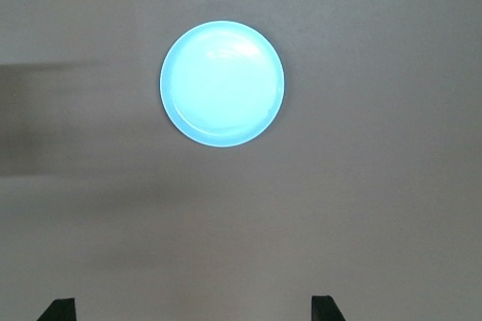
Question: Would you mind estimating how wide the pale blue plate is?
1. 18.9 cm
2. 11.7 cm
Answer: 1

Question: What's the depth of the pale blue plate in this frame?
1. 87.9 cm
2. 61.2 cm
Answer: 2

